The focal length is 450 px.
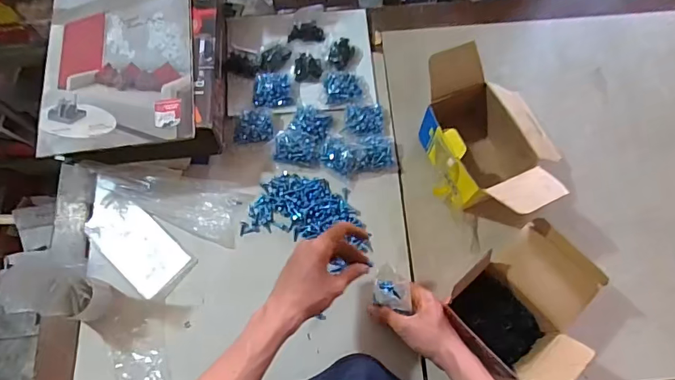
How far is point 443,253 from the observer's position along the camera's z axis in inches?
26.23

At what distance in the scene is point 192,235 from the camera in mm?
662

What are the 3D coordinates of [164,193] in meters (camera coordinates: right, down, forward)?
(-0.262, 0.005, 0.677)

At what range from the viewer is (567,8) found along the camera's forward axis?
0.788m

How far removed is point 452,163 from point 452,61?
0.144 meters

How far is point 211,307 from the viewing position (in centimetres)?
64.0

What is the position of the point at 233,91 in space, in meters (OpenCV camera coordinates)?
(-0.172, -0.165, 0.744)

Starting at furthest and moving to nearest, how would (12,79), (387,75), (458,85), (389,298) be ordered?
(12,79)
(387,75)
(458,85)
(389,298)

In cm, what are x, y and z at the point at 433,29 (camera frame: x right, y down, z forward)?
(17.0, -28.5, 79.1)

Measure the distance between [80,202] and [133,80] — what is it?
0.212 meters

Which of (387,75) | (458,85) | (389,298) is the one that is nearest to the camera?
(389,298)

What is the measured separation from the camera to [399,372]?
61.3 centimetres

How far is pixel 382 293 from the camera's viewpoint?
1.829 feet

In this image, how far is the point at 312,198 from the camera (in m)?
0.677

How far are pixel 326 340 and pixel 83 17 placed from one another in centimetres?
59.9

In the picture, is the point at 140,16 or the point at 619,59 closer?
the point at 140,16

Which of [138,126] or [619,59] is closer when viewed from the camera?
[138,126]

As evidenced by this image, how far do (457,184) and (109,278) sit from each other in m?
0.522

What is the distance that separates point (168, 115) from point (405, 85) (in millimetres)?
385

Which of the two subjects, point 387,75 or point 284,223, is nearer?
point 284,223

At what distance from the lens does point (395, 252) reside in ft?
2.166

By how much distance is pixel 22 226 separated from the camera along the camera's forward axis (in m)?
1.322

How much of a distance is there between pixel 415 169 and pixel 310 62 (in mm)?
250
